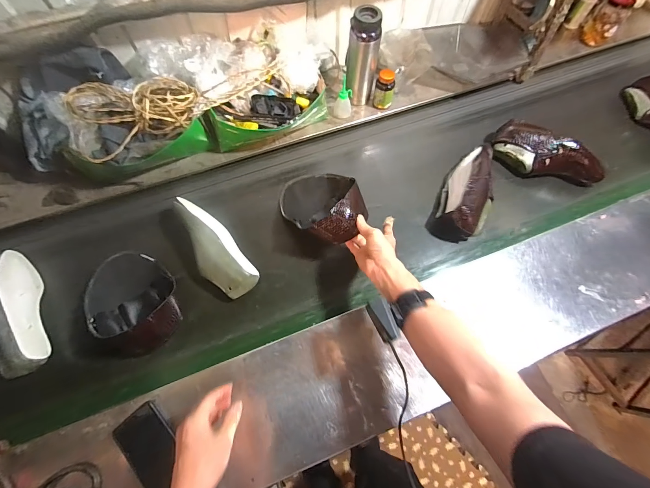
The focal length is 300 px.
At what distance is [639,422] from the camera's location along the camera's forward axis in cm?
109.9

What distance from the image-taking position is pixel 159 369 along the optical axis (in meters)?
0.612

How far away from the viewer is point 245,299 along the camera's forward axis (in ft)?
2.193

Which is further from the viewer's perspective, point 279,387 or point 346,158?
point 346,158

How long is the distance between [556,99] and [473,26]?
39.0 cm

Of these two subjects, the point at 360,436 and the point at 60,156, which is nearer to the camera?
the point at 360,436

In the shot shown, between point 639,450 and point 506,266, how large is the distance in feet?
3.420

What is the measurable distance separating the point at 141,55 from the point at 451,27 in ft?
2.923

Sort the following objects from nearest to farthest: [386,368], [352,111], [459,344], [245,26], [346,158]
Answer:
[459,344] < [386,368] < [245,26] < [352,111] < [346,158]

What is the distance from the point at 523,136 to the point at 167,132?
88.7cm

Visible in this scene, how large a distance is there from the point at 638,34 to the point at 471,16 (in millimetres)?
545

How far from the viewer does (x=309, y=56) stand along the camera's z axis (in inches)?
29.46

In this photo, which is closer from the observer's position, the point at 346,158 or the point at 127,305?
the point at 127,305

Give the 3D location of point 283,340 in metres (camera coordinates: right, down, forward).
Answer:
(-0.082, 0.189, 0.592)

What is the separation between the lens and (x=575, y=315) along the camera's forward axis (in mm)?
646

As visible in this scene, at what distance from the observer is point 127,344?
59.2 cm

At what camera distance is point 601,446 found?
45.11 inches

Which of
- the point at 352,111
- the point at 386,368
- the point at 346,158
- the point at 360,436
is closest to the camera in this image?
the point at 360,436

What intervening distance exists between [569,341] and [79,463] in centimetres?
97.6

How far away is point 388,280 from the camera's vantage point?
1.731 ft

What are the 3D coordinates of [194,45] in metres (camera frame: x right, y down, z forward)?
(-0.300, -0.457, 0.693)

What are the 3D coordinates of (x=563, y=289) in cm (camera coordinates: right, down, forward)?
(52.9, 10.0, 66.9)

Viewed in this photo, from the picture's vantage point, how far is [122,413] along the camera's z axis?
1.812 ft
